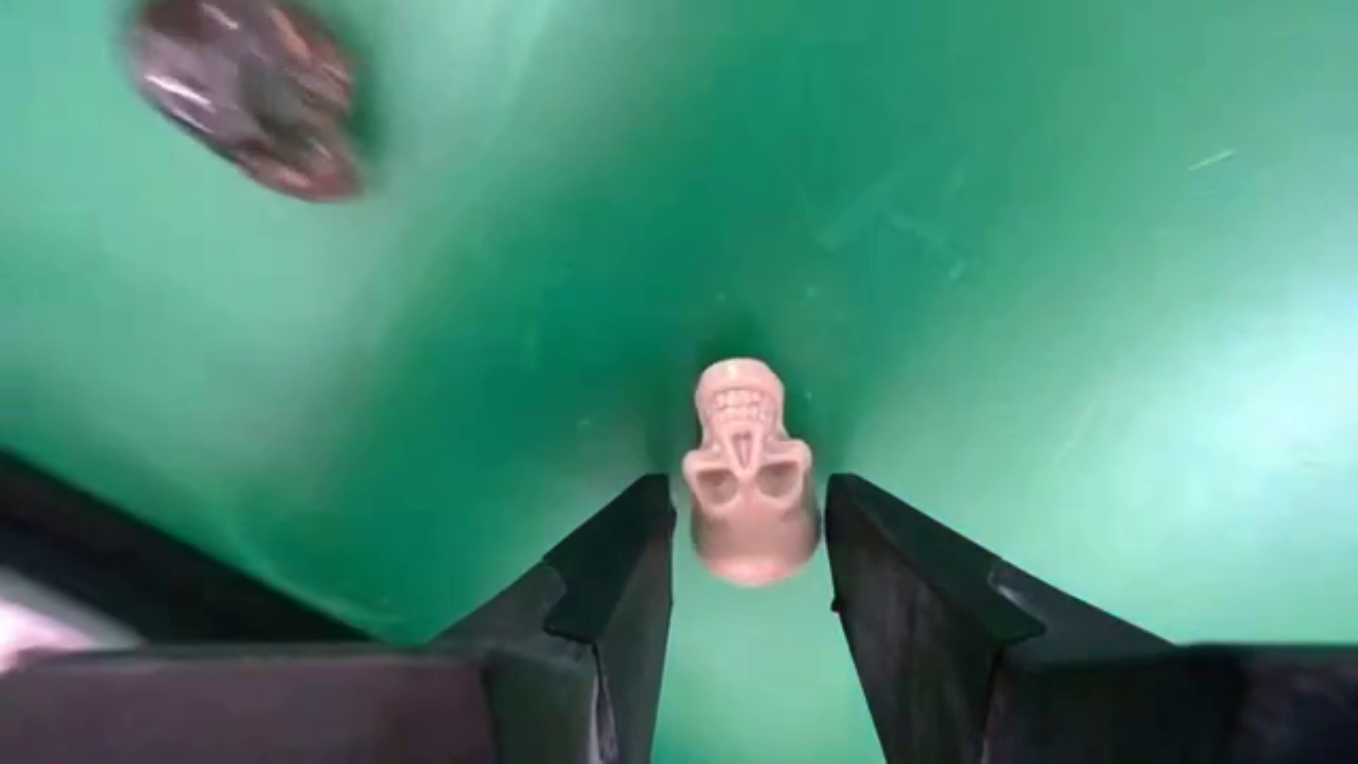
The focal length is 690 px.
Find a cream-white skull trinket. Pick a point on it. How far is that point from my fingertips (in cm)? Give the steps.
Where the fingertips would meet: at (749, 509), depth ≈ 11.0 cm
Cream-white skull trinket: at (747, 472), depth ≈ 9.9 cm
Ahead = object depth - fingertip depth = 9.9 - 11.0 = -1.1 cm
Right of the fingertips ≈ -0.1 cm
Down from the fingertips ≈ -0.7 cm
Straight-line distance = sqrt(ahead^2 + right^2 + down^2) = sqrt((-1.1)^2 + (-0.1)^2 + (-0.7)^2) = 1.3 cm
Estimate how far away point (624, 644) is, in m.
0.069
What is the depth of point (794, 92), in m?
0.086
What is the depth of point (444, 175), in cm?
9.1
